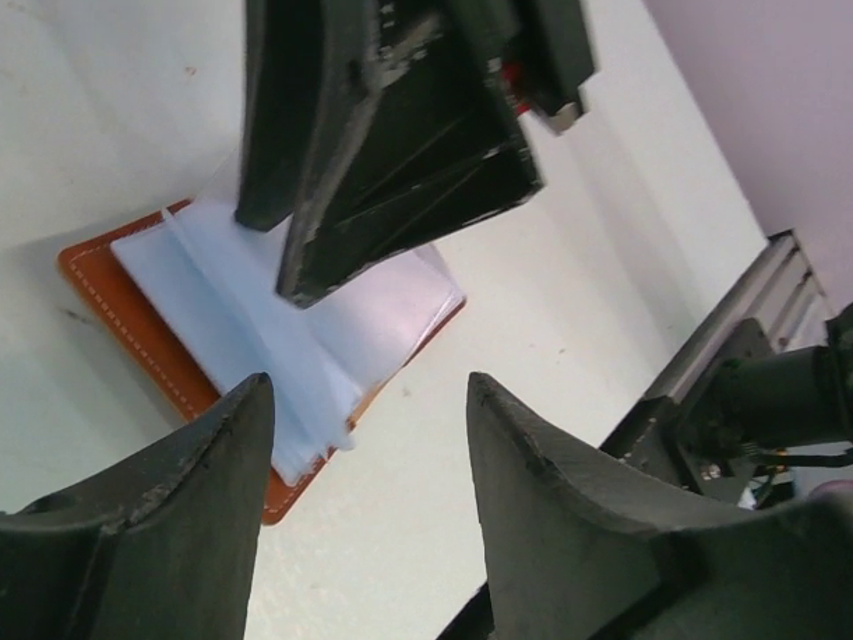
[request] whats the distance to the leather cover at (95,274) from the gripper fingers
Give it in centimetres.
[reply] 9.2 centimeters.
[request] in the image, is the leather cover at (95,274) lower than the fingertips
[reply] No.
